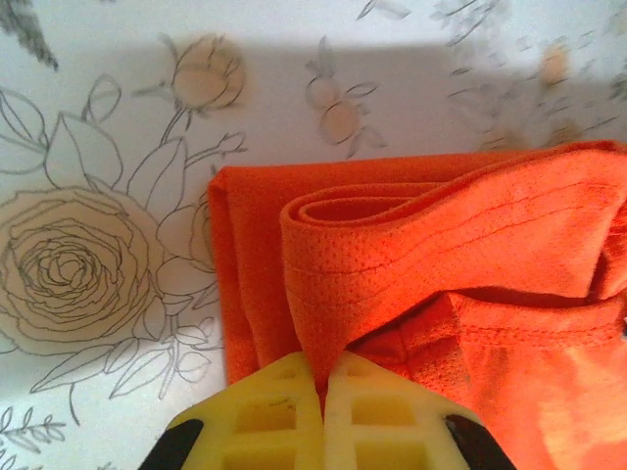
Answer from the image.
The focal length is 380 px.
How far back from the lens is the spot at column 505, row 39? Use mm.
about 138 mm
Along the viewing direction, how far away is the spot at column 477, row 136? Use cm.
about 14.1 cm
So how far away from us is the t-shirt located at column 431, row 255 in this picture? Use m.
about 0.090 m
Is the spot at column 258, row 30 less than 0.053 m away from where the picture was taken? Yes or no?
no
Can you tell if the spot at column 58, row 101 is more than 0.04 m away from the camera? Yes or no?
yes
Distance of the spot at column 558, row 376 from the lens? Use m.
about 0.115 m
